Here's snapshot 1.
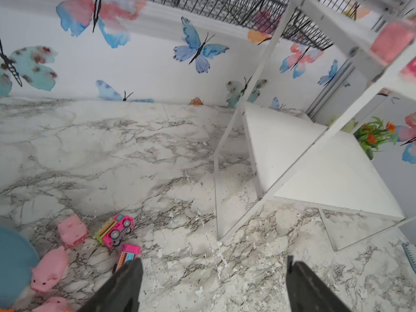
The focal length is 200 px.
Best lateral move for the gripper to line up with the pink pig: left.
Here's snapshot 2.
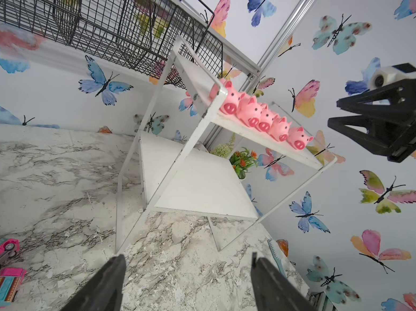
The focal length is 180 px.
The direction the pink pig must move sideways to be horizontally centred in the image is left.
